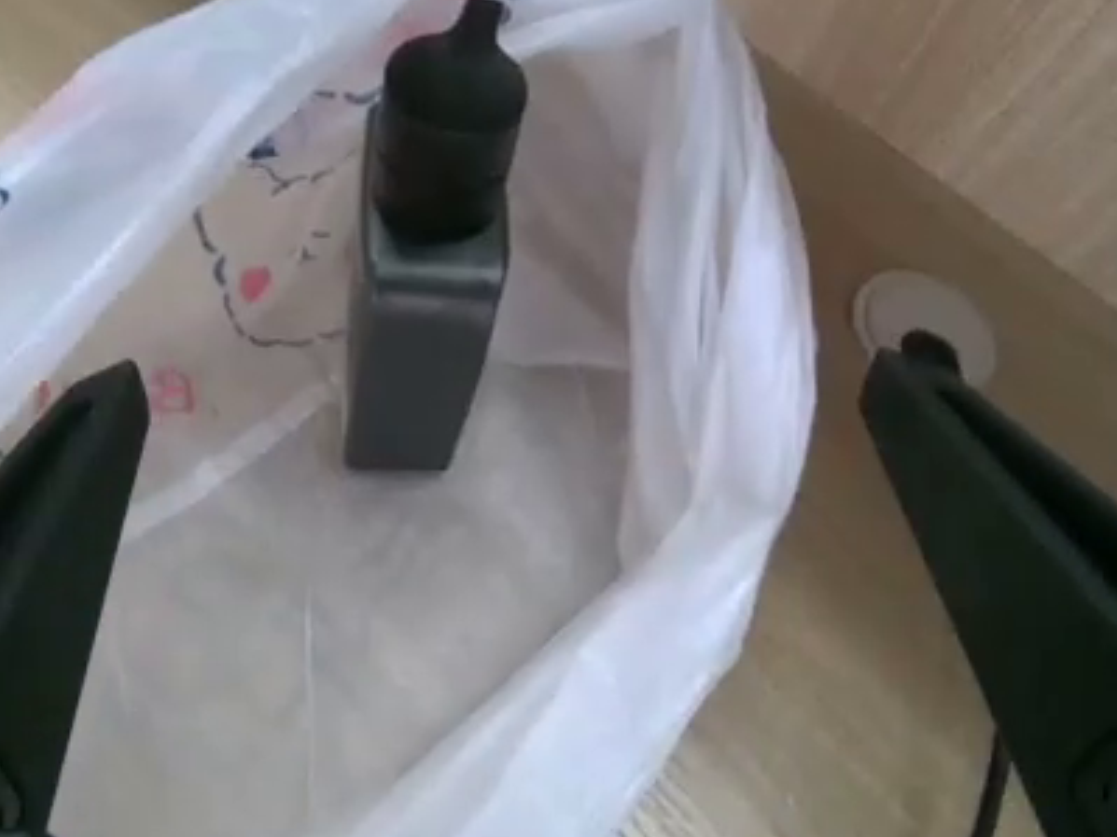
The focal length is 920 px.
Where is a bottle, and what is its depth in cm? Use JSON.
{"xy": [435, 244], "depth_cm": 20.9}
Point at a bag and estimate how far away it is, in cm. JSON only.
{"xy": [410, 662], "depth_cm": 26.0}
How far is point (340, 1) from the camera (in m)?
0.21
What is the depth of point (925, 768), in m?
0.28
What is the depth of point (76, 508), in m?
0.10
